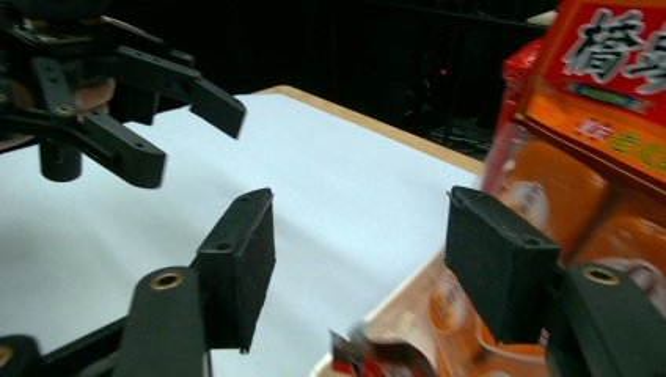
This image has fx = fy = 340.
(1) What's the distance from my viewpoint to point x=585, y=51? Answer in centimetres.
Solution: The depth is 18.2 centimetres.
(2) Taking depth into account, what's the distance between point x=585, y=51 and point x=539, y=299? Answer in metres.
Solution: Best guess: 0.174 metres.
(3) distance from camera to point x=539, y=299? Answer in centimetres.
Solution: The camera is 7.0 centimetres from point x=539, y=299.
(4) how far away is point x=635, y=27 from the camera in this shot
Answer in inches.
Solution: Its depth is about 6.4 inches.
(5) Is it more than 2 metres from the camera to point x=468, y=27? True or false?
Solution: false
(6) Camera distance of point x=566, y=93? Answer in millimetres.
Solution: 189 millimetres, roughly.
